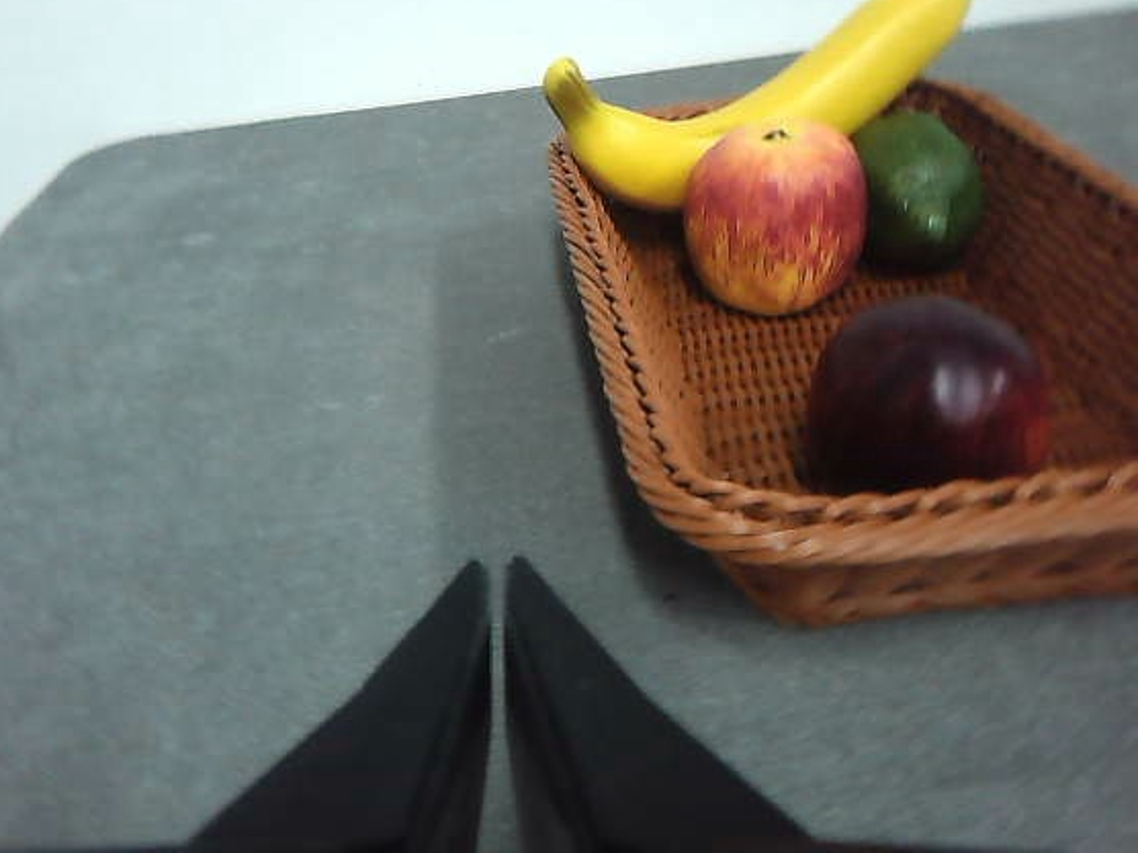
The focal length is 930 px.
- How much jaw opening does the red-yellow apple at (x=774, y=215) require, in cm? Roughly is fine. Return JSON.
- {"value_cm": 7}
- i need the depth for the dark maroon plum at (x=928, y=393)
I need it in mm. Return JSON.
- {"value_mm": 245}
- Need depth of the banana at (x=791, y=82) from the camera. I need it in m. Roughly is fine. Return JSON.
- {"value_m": 0.41}
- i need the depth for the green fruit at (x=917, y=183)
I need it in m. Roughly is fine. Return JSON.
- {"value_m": 0.36}
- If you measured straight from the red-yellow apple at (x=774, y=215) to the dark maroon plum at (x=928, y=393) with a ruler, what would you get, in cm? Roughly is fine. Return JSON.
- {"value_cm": 11}
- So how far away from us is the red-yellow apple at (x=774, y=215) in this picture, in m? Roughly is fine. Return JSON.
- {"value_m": 0.34}
